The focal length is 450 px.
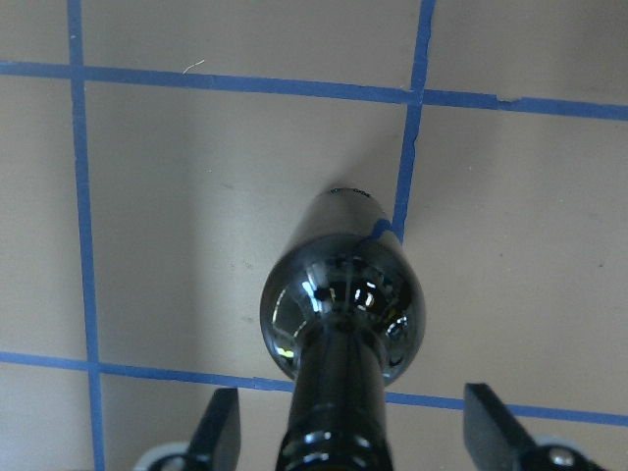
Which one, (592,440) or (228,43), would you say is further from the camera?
(592,440)

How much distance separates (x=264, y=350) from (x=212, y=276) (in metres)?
0.075

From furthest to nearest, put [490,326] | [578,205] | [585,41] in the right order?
1. [490,326]
2. [578,205]
3. [585,41]

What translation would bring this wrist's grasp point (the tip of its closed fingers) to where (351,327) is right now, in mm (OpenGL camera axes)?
(1, 26, -3)

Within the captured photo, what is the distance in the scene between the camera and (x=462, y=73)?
306 millimetres

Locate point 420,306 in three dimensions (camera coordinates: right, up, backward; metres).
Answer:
(0.043, -0.032, -0.194)

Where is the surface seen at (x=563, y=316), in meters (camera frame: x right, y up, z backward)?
(0.187, -0.064, -0.348)

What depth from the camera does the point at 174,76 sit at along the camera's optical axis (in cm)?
31.9

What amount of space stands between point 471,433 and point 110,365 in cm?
33.6

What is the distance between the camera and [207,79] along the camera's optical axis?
1.045ft

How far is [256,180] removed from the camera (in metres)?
0.335

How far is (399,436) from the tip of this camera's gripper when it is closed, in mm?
259

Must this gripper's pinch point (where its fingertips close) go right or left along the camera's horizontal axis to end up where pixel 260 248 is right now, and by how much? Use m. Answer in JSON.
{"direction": "left", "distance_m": 0.057}

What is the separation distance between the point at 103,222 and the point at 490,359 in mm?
323

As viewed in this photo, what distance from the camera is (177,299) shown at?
36.6 centimetres

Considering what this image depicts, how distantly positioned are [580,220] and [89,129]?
36.4 centimetres

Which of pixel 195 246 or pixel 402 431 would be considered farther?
pixel 402 431

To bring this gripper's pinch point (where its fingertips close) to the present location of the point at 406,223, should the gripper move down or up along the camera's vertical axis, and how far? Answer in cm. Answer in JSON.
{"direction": "up", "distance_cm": 6.7}

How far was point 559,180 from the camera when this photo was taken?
32.1cm

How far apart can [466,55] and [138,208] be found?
26.1 centimetres

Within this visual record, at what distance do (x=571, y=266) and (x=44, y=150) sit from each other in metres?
0.404

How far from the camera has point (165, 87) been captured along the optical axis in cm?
32.2

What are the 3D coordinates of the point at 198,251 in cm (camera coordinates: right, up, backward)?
(-9.4, -1.5, -35.4)

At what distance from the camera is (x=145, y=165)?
0.338 metres

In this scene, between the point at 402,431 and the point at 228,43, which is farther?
the point at 402,431

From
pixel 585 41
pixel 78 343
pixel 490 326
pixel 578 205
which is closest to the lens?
pixel 585 41

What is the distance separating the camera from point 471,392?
14.3 cm
